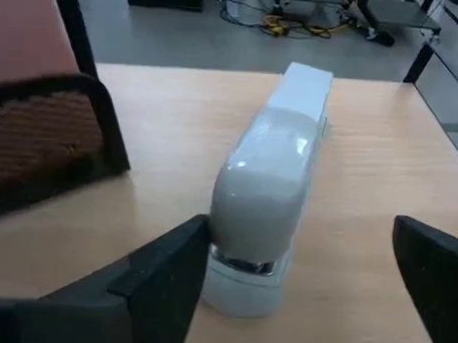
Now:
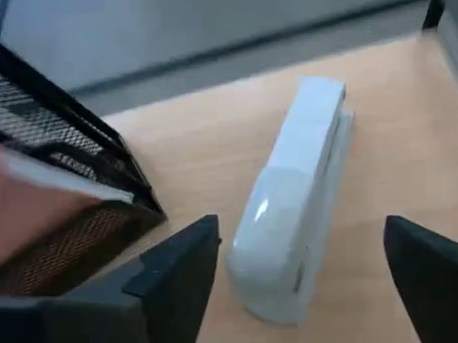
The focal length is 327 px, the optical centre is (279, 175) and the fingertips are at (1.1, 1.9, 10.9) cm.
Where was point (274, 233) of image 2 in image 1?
[281, 155]
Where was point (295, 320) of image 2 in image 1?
[267, 312]
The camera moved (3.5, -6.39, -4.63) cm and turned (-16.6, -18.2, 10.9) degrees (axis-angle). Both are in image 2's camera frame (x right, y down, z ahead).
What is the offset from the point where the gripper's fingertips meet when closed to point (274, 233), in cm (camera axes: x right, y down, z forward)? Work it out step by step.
Match in image 1: (281, 155)
Lens distortion: small
Without the rotation = (281, 155) rotated by (16.6, 18.2, -10.9) degrees = (378, 40)
Disparity in y = 40 - 233 = -193 px
Pixels from centre = 40 - 175 = -135 px
Depth = (focal length * move down - pixels from centre * move ahead) / disparity = (327 * (-6.39) - (-135) * (-4.63)) / (-193) = (-2089.53 - 625.05) / (-193) = -2714.58 / (-193) = 14.1 cm
Right of the camera = (x - centre x) * depth / focal length = (274 - 279) * 14.1 / 327 = -0.2 cm
Down from the camera = (y - centre y) * depth / focal length = (233 - 175) * 14.1 / 327 = 2.5 cm
From the fingertips = (right, down, depth) - fingertips = (-0.2, 2.5, 14.1) - (1.1, 1.9, 10.9) = (-1.3, 0.6, 3.2) cm
Between the fingers? no
